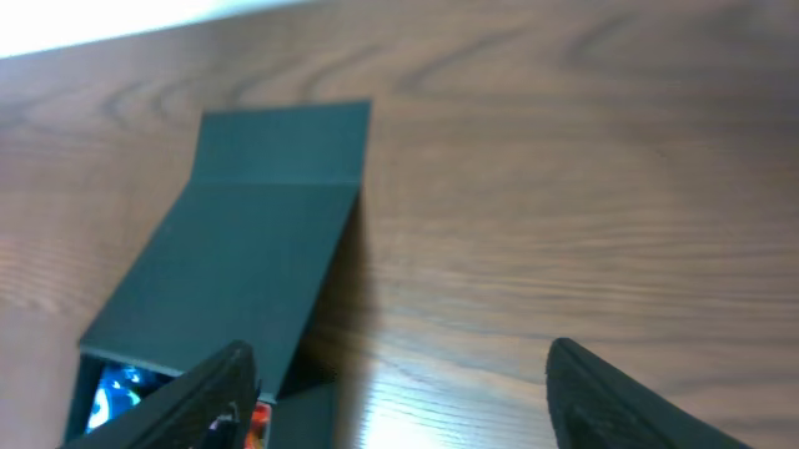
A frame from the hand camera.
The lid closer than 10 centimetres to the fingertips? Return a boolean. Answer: false
